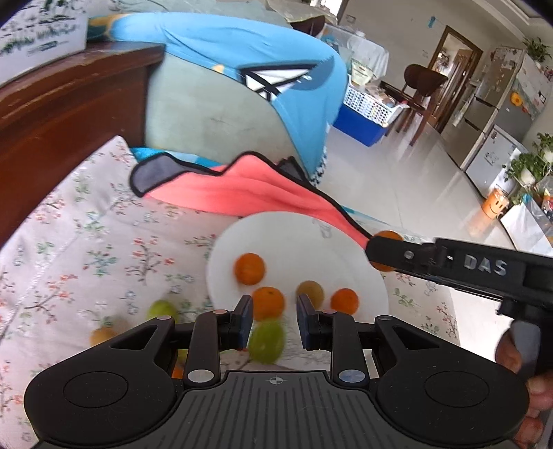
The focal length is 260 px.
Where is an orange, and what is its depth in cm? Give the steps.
Pixel: (248, 265)
Opposite edges: (249, 252), (249, 285)
Span in pixels = 285 - 252 = 33 px
True span ≈ 3.2 cm
Depth = focal length * true span / span in pixels = 260 * 3.2 / 33 = 25.2 cm
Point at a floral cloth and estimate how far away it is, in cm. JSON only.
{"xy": [96, 253], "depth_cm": 23.1}
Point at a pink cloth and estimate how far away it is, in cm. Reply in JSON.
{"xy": [250, 187], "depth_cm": 33.3}
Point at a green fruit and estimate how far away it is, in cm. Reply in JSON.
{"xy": [265, 345], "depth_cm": 20.0}
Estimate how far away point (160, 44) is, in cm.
29.3
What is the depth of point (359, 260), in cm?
32.1
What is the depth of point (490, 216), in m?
1.733
